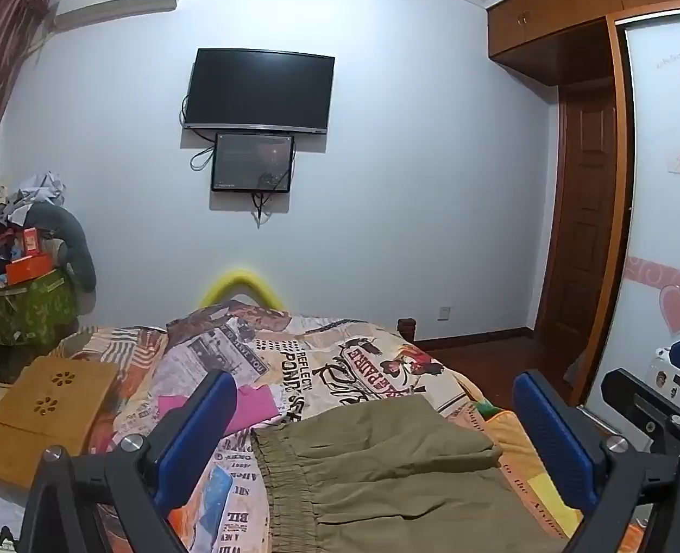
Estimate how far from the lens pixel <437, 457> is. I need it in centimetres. It's roughly 46.8 centimetres from the lens.
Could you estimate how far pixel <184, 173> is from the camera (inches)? 59.8 inches or so.
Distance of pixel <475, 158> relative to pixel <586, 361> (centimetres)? It comes to 138.9 centimetres.
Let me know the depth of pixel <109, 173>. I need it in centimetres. Approximately 139.1 centimetres.
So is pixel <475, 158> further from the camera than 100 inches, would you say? no
